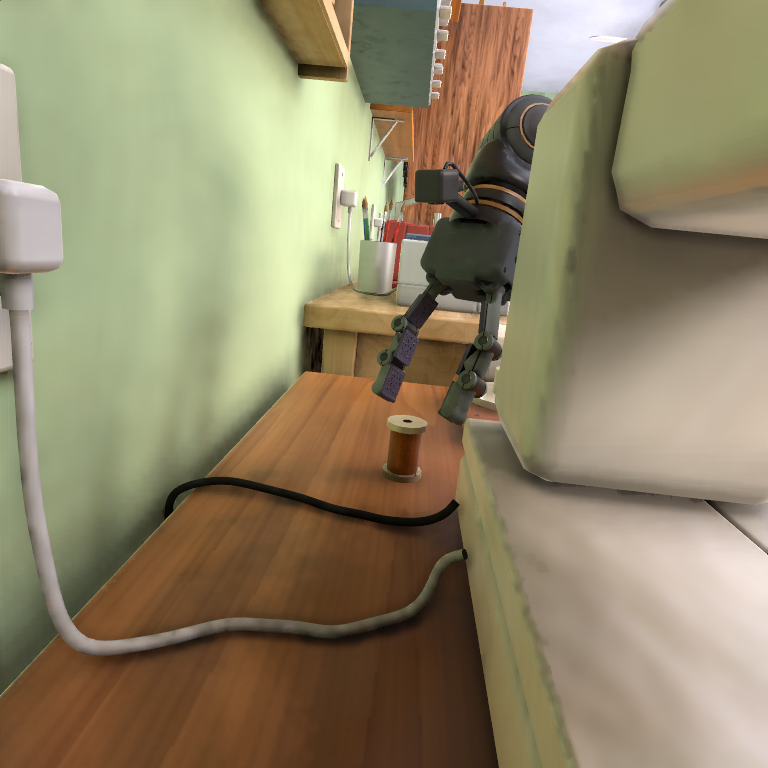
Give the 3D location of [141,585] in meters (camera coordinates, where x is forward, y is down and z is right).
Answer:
(0.265, 0.102, -0.122)

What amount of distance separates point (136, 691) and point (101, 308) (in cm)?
18.0

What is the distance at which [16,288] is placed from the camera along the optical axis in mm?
170

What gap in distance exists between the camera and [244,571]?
28.4 centimetres

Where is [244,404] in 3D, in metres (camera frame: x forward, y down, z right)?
(0.544, 0.021, -0.144)

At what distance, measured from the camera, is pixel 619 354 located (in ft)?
0.760

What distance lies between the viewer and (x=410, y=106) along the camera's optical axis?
1.240 meters

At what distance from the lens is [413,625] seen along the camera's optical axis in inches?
10.08

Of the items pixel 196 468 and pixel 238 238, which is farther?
pixel 238 238

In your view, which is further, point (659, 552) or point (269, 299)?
point (269, 299)

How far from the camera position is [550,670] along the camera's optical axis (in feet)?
0.466

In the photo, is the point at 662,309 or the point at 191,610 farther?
the point at 191,610

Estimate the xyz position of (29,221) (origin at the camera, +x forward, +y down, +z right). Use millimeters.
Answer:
(162, -50, -110)

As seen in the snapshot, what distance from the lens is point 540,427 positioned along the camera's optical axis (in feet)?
0.810

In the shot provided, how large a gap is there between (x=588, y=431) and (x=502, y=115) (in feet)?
0.985

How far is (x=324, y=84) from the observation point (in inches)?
30.08

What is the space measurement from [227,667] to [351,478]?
20.1cm

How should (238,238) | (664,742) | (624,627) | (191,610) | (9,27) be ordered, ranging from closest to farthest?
(664,742) < (624,627) < (9,27) < (191,610) < (238,238)

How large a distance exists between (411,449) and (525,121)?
0.274 m

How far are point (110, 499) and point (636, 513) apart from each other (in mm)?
280

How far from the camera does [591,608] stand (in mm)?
170

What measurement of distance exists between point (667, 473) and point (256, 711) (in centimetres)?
20.3

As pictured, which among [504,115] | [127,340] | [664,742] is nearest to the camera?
[664,742]
